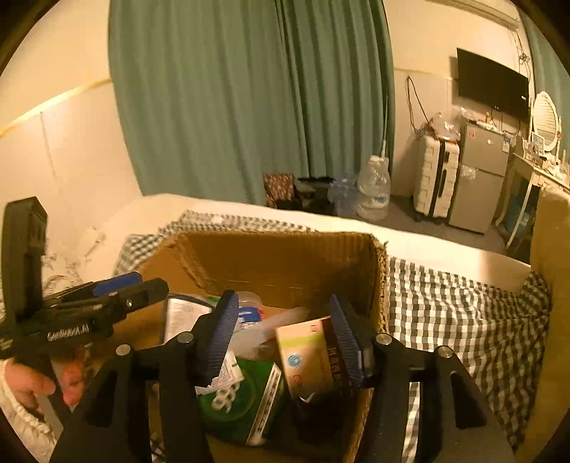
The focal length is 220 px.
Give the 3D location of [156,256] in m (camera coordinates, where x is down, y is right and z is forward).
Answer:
(0.023, -0.172, 0.258)

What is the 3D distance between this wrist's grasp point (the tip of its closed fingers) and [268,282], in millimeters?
180

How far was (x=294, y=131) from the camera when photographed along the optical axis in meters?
1.934

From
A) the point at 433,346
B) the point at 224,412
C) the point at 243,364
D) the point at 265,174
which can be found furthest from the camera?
the point at 265,174

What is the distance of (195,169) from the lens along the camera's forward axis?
1.083m

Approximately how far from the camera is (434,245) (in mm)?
382

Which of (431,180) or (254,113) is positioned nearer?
(431,180)

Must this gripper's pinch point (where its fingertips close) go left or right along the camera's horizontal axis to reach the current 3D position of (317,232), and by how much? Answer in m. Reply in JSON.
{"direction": "right", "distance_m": 0.035}

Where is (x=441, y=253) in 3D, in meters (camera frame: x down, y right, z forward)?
(0.029, 0.315, 0.359)

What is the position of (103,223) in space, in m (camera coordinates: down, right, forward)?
(-0.063, -0.722, 0.655)

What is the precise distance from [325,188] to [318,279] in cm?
185.2

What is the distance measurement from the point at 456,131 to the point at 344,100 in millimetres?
1020

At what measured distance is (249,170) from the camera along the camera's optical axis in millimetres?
1445

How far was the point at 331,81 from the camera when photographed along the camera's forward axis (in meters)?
1.559

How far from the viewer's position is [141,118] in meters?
0.716

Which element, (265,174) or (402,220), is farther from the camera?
(265,174)

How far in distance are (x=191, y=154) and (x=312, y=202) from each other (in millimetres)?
1043

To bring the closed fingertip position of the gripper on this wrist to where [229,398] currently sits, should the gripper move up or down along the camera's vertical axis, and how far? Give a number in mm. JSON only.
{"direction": "down", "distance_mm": 118}

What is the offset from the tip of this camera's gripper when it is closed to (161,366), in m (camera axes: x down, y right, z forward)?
(0.007, -0.043, -0.072)

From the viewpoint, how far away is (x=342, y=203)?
161.0 cm

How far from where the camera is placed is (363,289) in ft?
0.852

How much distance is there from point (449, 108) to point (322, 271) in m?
1.893

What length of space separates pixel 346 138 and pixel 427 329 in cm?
196.5

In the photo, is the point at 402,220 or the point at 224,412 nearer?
the point at 224,412

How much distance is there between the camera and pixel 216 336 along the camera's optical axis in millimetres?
81

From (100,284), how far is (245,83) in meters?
1.493

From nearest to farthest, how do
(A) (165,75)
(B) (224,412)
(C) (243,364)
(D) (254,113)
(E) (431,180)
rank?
(B) (224,412) < (C) (243,364) < (A) (165,75) < (E) (431,180) < (D) (254,113)
